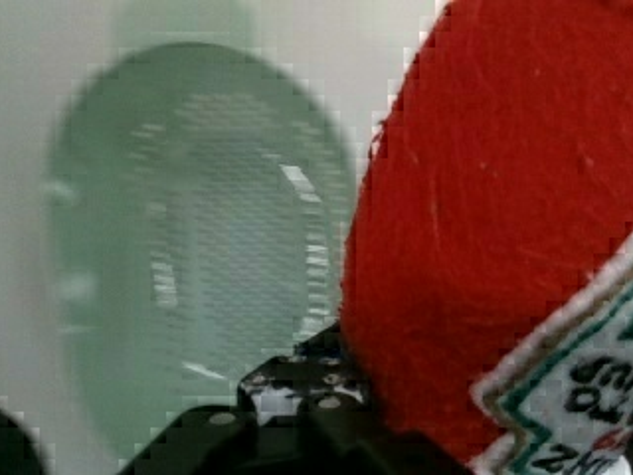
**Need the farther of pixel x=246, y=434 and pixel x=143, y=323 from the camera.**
pixel x=143, y=323

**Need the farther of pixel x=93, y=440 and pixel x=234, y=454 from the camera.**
pixel x=93, y=440

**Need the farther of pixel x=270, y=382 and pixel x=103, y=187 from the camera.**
pixel x=103, y=187

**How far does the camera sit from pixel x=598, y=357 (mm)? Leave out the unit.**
99

